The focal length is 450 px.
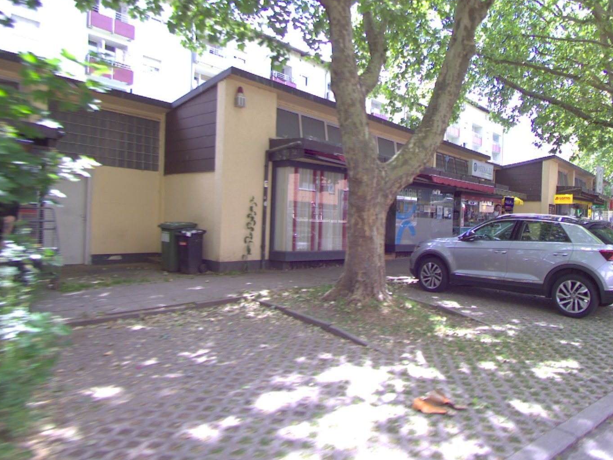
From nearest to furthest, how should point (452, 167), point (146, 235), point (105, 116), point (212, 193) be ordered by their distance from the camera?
point (212, 193) < point (105, 116) < point (146, 235) < point (452, 167)

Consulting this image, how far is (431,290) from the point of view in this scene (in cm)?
861

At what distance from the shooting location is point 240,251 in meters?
10.2

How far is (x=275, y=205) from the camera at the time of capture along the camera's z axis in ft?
35.2

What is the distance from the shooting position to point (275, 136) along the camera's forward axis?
35.5 ft

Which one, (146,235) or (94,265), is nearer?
(94,265)

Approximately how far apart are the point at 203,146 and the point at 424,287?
5.72 metres

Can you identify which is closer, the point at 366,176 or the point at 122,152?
the point at 366,176

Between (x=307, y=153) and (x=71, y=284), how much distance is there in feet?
17.0

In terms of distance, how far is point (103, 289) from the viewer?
25.4 feet

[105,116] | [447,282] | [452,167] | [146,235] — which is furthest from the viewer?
[452,167]

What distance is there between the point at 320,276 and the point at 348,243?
2.65 metres

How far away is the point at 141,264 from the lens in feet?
36.3

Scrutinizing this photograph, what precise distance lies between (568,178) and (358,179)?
21433 millimetres

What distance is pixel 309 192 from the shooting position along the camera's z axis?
35.6ft

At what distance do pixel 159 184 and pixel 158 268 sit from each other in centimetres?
242

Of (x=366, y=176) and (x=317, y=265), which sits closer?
(x=366, y=176)

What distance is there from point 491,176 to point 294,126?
9.94 m

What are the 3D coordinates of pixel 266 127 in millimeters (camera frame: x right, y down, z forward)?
(-928, -2304, 10509)

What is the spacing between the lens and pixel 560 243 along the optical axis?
6.87m

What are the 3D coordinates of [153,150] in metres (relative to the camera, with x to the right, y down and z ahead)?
(-3.88, -1.94, 11.72)

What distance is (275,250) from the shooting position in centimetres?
1056

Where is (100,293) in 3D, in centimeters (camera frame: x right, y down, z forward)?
(-323, 96, 738)
